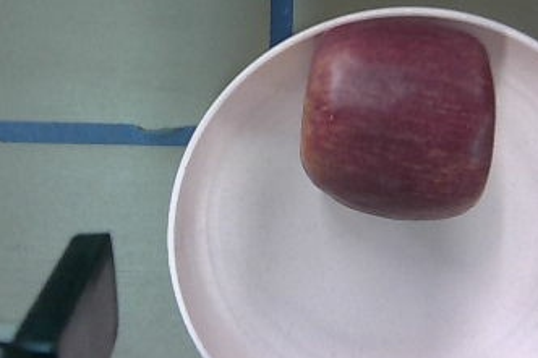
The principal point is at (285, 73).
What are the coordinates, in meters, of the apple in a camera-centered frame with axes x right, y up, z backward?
(0.038, -0.006, -0.252)
